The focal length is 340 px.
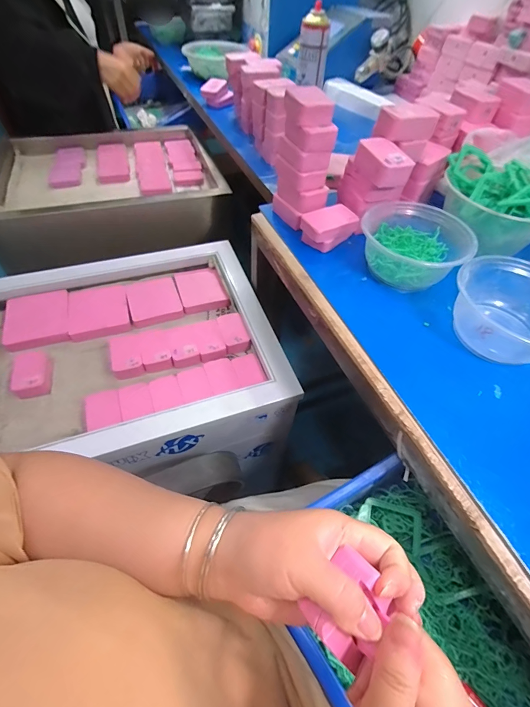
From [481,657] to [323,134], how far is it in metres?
0.58

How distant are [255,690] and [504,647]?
0.25 meters

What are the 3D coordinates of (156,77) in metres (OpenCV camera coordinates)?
(-0.381, -0.973, 1.189)

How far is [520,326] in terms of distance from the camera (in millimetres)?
387

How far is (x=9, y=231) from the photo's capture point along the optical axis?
674 mm

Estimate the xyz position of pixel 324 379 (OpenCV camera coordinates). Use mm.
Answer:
(195, 85, 1112)

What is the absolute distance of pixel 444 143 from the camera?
0.53 m

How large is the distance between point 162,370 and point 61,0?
0.92 m

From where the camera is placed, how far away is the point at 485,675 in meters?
0.31

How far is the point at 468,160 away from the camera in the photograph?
506mm

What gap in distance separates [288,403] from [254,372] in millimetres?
85

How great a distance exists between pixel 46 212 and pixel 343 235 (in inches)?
23.48

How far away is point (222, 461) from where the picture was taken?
0.47 m

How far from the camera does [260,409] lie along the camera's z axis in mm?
508

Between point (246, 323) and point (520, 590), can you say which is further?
point (246, 323)

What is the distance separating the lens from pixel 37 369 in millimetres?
541

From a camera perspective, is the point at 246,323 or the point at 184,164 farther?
the point at 184,164

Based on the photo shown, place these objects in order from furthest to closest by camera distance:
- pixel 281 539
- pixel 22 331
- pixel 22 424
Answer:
pixel 22 331
pixel 22 424
pixel 281 539

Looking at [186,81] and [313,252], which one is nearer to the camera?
[313,252]

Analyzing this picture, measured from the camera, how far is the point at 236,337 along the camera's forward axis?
594mm

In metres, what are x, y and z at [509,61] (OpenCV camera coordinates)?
(0.487, -0.583, 0.674)

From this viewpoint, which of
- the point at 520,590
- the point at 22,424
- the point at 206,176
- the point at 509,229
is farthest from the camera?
the point at 206,176

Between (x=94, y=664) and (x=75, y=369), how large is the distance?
0.48m
